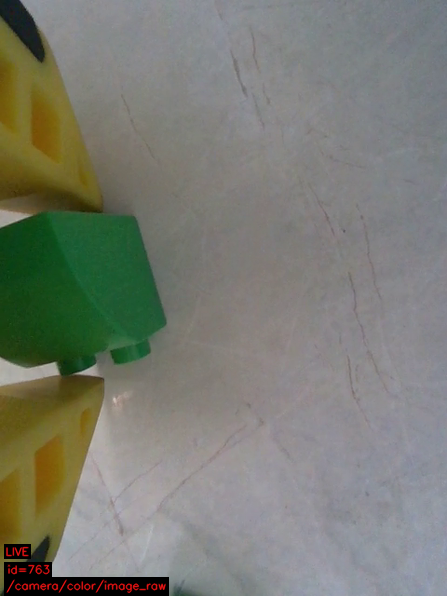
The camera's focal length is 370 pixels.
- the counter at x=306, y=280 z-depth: 83 millimeters
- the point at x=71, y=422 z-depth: 71 millimeters
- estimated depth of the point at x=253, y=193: 82 millimeters
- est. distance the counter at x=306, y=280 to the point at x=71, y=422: 57 millimeters
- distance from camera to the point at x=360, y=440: 86 millimeters
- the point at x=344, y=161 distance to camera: 77 millimeters
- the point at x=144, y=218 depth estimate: 89 millimeters
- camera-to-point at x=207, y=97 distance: 81 millimeters
